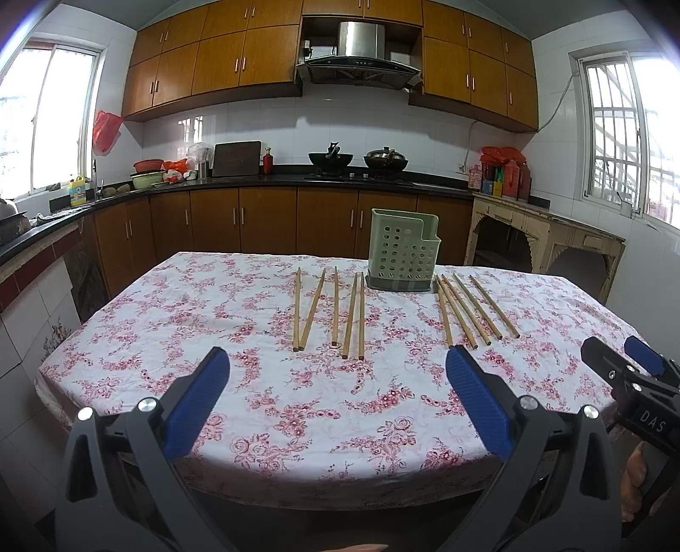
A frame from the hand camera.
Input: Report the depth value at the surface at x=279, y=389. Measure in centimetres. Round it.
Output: Maybe 25 centimetres.
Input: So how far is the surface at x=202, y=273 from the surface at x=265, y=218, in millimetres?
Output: They're about 1146 millimetres apart.
